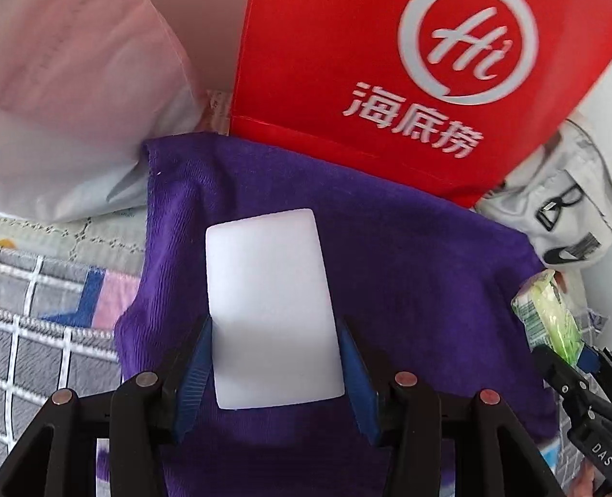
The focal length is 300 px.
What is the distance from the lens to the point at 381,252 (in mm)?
216

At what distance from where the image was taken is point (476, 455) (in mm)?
50

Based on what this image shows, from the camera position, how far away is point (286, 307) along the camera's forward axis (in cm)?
10.9

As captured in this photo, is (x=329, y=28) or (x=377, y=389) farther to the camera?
(x=329, y=28)

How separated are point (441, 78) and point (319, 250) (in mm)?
119

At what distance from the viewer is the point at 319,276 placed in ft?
0.378

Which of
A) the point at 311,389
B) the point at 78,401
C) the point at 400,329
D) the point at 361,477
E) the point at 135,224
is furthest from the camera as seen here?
the point at 400,329

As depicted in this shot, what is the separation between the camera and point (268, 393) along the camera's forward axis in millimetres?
100

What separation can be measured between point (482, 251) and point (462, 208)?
0.052m

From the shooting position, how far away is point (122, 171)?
0.441ft

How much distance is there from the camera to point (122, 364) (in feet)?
0.360

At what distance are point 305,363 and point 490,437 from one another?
0.071m

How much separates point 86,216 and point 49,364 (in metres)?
0.095

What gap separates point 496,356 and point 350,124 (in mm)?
232

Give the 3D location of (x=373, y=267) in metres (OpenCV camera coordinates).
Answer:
(0.049, 0.014, 0.209)

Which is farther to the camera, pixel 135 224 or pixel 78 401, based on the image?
pixel 135 224

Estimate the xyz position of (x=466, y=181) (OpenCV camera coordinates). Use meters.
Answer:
(0.130, -0.052, 0.209)

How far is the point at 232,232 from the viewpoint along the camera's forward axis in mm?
118

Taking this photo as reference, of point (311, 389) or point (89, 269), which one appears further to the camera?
point (89, 269)

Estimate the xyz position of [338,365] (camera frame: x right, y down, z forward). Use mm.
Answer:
(13, 44, 106)

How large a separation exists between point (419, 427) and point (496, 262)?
0.826 feet

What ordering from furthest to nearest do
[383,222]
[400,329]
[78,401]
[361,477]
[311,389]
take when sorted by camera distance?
[383,222] > [400,329] > [361,477] > [311,389] > [78,401]

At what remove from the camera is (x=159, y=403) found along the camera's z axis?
0.064m
